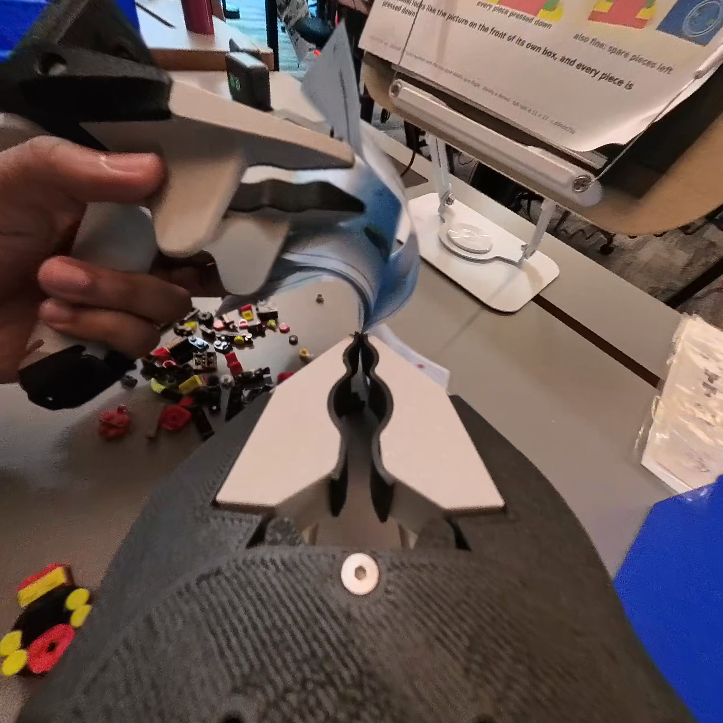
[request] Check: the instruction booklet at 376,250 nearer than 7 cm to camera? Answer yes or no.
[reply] no
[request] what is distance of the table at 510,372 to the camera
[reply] That's 29.5 cm.
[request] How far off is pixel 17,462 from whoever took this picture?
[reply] Estimated at 18.4 cm.
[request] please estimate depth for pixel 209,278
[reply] It's 17.1 cm away.
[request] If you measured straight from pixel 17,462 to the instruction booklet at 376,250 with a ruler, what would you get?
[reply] 24.5 cm
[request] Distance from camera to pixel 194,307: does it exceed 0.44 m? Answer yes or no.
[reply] no
